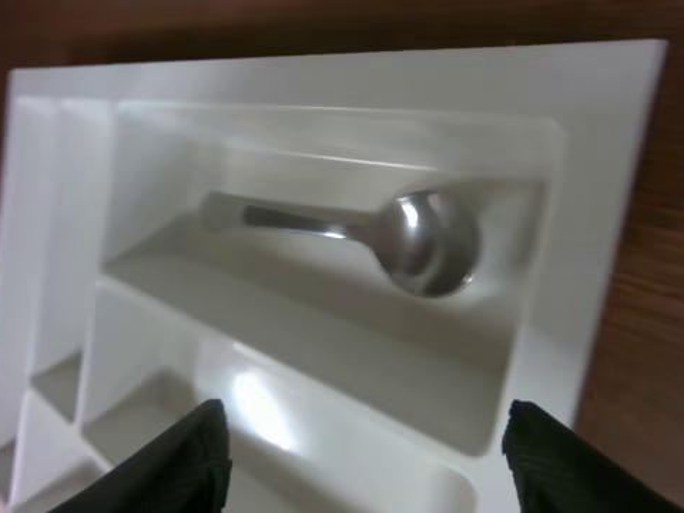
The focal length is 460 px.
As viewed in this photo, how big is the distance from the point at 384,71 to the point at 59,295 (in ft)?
0.982

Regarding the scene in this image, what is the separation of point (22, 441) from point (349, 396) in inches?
12.13

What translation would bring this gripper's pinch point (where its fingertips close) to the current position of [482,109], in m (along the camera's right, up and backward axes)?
(0.035, 0.076, -0.034)

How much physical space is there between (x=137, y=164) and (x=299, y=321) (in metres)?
0.144

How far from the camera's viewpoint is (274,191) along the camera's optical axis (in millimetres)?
252

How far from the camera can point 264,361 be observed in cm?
18.9

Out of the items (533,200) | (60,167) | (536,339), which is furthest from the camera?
(60,167)

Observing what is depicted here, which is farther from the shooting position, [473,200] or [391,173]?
[391,173]

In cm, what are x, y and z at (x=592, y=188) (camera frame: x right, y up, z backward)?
(6.2, 1.7, -11.0)

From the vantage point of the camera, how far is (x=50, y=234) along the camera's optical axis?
328 mm

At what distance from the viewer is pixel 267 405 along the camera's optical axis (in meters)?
0.253

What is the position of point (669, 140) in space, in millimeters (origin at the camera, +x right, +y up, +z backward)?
(104, 37, -141)

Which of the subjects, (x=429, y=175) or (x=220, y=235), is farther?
(x=220, y=235)

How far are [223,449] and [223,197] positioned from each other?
0.668 ft

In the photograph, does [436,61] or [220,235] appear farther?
[220,235]

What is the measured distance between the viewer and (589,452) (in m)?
0.069

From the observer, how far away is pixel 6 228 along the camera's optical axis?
37.9 centimetres

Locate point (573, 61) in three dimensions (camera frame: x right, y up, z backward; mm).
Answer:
(58, 49, -112)

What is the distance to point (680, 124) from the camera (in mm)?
139

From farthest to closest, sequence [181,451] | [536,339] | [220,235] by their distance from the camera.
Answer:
[220,235]
[536,339]
[181,451]

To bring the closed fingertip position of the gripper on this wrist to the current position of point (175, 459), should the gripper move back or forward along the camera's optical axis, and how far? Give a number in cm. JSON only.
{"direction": "back", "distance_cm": 2.3}

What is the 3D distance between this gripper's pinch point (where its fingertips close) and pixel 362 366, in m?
0.085

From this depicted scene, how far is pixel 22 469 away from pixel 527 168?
399 millimetres

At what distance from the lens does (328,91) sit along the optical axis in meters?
0.166

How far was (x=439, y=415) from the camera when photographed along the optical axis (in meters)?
0.149

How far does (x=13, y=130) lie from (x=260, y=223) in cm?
26.0

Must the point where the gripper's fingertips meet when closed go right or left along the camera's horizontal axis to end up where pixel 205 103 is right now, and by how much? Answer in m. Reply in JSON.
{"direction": "left", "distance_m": 0.067}
